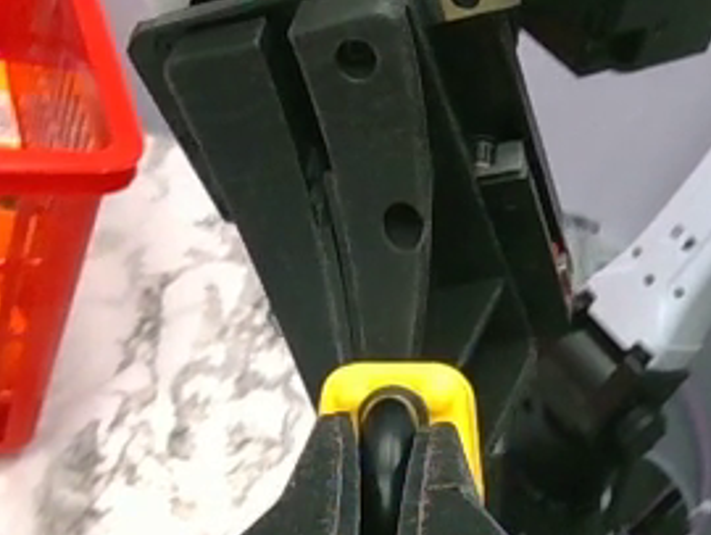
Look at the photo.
What's the depth of the spot at pixel (53,193) in this frame?
A. 11.6 in B. 7.8 in C. 17.1 in
=> C. 17.1 in
Does the gap between the lens and the spot at pixel (485,154) exceed 4 in?
A. No B. Yes
=> B. Yes
Tell me the distance between the camera and the spot at pixel (312,209).
A. 2.5 in B. 4.5 in C. 8.1 in D. 14.6 in
=> C. 8.1 in
